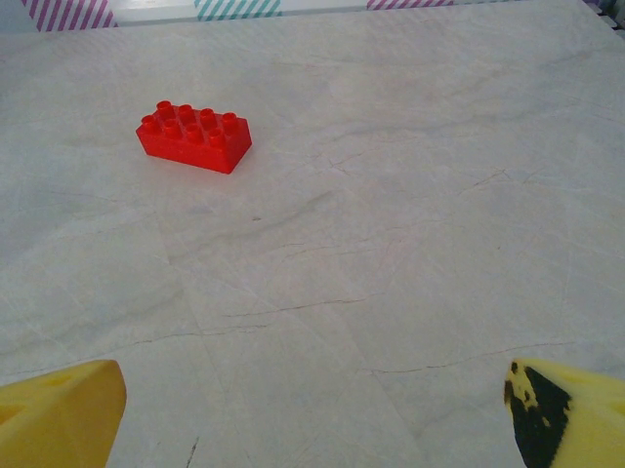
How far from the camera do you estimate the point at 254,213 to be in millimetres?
214

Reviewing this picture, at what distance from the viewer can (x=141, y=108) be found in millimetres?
287

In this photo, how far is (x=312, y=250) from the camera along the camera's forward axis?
7.71 inches

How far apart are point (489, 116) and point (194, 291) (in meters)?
0.217

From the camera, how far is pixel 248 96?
11.35 inches

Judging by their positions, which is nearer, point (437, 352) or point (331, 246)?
point (437, 352)

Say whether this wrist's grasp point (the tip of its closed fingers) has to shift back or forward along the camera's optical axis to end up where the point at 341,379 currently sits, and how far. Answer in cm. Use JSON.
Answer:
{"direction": "forward", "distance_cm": 6.2}

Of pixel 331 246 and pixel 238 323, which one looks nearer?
pixel 238 323

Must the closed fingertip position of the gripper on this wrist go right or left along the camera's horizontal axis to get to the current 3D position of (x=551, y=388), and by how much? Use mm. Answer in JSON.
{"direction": "right", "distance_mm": 47}

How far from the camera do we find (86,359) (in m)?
0.167

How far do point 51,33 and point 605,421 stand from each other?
0.502 metres

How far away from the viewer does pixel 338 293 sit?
17.9cm

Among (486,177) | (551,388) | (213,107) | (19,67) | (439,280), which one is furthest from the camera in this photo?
(19,67)

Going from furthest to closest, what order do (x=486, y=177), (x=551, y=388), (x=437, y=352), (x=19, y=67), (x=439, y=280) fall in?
(x=19, y=67)
(x=486, y=177)
(x=439, y=280)
(x=437, y=352)
(x=551, y=388)

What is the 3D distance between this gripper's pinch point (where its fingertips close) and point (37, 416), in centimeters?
5.5

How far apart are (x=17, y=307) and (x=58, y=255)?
0.103 feet

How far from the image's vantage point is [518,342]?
16.0 centimetres

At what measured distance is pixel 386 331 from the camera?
16.7 centimetres

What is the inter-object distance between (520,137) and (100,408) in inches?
10.16

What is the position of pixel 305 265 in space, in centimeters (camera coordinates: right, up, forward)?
(-0.1, -1.5, 19.0)

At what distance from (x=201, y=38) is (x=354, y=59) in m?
0.148

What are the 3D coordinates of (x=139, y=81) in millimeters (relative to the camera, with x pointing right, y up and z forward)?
(-139, 127, 313)

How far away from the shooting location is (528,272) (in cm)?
18.0

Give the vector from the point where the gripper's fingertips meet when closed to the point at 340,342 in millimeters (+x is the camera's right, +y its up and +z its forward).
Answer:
(12, -11, 72)

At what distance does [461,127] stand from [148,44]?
0.953ft

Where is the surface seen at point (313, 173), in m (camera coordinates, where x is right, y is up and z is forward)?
(0.004, 0.037, 0.231)

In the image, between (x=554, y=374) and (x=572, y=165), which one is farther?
(x=572, y=165)
